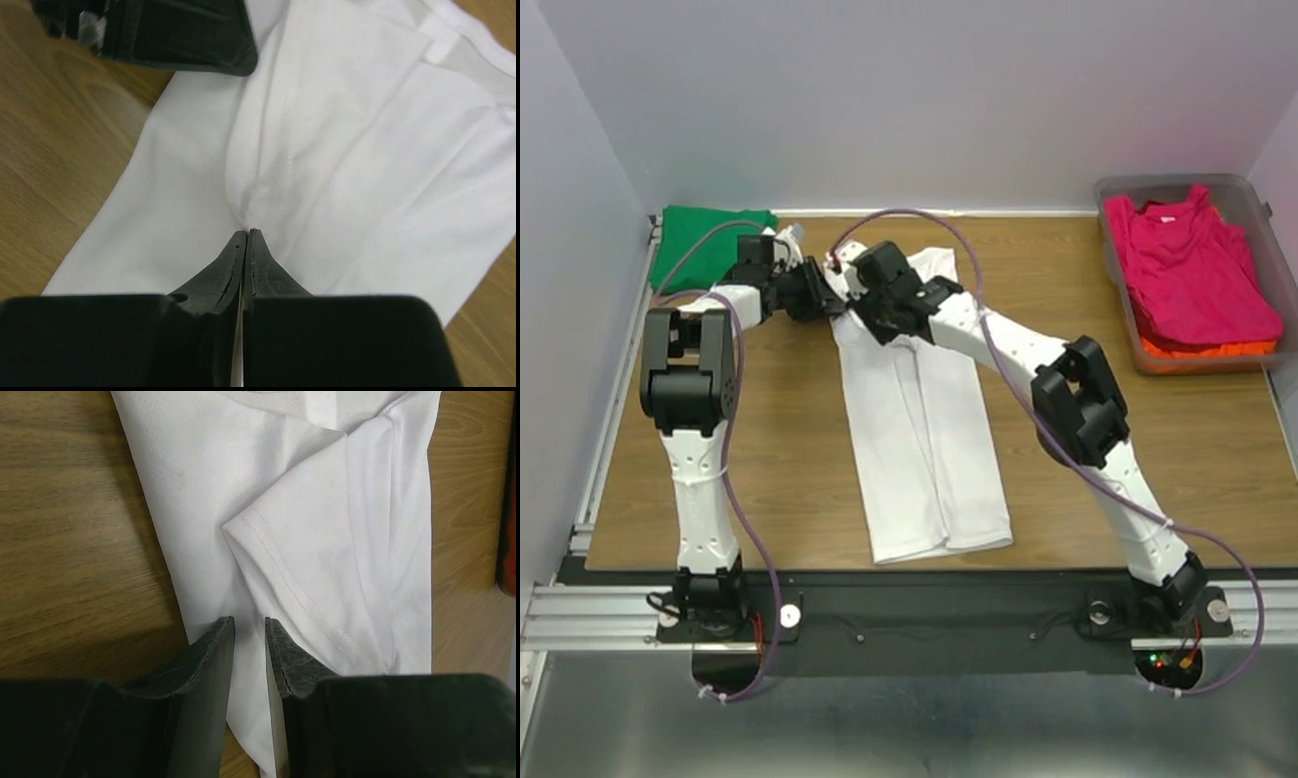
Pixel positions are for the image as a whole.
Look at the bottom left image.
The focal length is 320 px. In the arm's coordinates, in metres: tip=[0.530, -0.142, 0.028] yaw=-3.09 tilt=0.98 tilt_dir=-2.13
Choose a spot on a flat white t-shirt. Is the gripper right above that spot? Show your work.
Flat white t-shirt: at (322, 520)
Spot straight below the gripper: (236, 620)
Error right in the picture ≈ 0.056 m
Error up in the picture ≈ 0.050 m
Picture right, in the arm's axes = (cos(yaw), sin(yaw)) = (cos(-3.09), sin(-3.09)) = (-0.999, -0.052)
Picture up, in the arm's axes = (-sin(yaw), cos(yaw)) = (0.052, -0.999)
Move = error right × picture right + error up × picture up = 0.056 × (-0.999, -0.052) + 0.050 × (0.052, -0.999) = (-0.053, -0.053) m
Target = tip + move = (0.530, -0.142) + (-0.053, -0.053) = (0.477, -0.195) m
Length of the move = √((-0.053)² + (-0.053)²) = 0.075 m
Lined up (within 0.02 m)? 0.075 ≥ 0.02, so no
